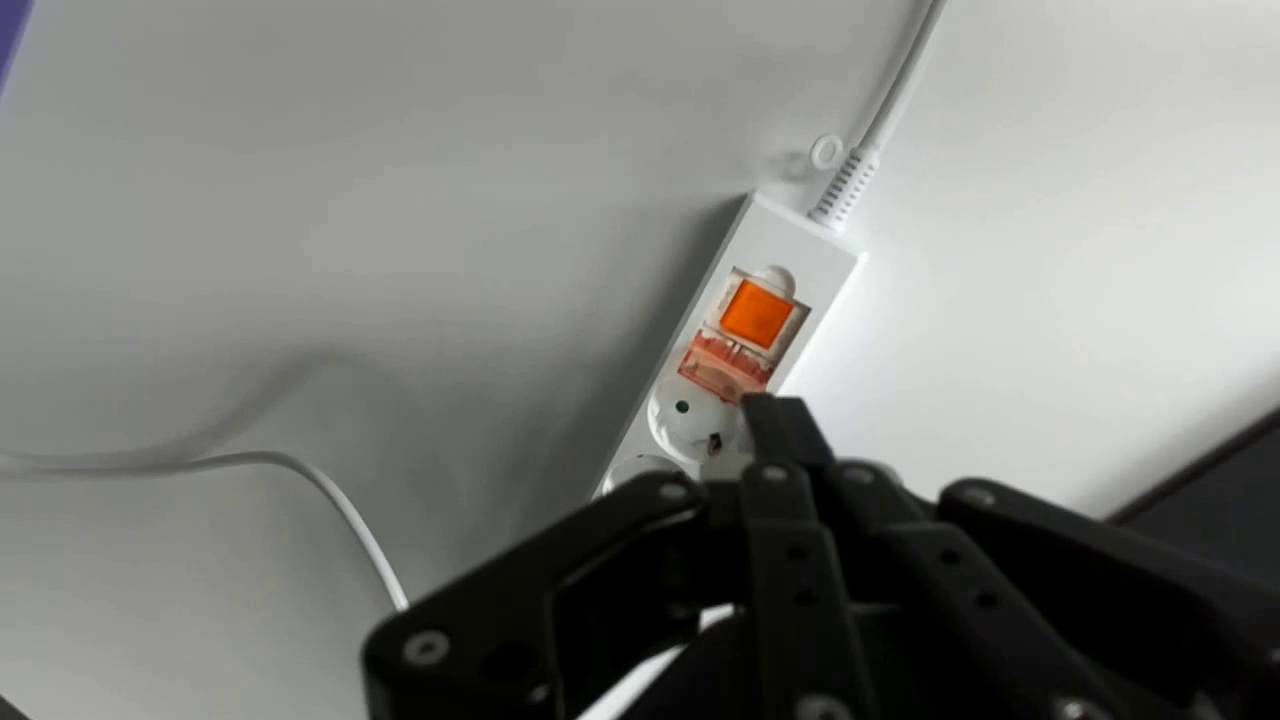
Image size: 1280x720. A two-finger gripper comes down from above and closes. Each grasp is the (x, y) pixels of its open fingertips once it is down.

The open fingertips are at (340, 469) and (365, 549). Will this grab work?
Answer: No

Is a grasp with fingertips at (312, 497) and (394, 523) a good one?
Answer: No

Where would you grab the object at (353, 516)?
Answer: [[355, 562], [412, 509]]

